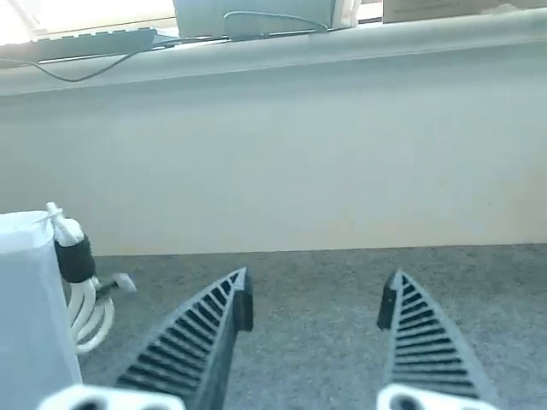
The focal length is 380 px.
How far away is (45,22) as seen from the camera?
892mm

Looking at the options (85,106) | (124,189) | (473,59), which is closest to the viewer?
(473,59)

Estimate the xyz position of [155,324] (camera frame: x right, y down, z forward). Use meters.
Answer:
(-0.137, 0.127, 0.414)

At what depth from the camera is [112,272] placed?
524 millimetres

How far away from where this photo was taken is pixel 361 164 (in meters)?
0.476

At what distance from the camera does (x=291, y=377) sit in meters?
0.332

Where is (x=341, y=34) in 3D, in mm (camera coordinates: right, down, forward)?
(61, -179, 405)

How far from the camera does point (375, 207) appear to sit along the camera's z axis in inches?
19.64

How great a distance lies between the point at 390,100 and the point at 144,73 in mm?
277

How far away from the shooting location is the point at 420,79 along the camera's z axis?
42.6 centimetres

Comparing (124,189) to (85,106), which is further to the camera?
(124,189)

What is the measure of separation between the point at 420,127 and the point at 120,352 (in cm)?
40.6

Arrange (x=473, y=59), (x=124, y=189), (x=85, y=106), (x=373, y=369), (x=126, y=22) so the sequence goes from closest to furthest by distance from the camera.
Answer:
1. (x=373, y=369)
2. (x=473, y=59)
3. (x=85, y=106)
4. (x=124, y=189)
5. (x=126, y=22)

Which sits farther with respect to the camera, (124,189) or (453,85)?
(124,189)

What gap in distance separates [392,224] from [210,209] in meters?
0.244

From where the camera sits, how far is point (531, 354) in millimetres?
325

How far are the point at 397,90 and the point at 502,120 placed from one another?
12.6cm

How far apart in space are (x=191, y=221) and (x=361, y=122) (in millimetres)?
265

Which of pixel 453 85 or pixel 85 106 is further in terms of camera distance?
pixel 85 106

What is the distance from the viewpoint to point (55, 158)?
0.517 metres

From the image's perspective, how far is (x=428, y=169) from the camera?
47.2 centimetres

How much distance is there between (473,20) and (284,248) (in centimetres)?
34.6

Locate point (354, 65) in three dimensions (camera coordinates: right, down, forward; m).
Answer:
(0.078, -0.154, 0.425)
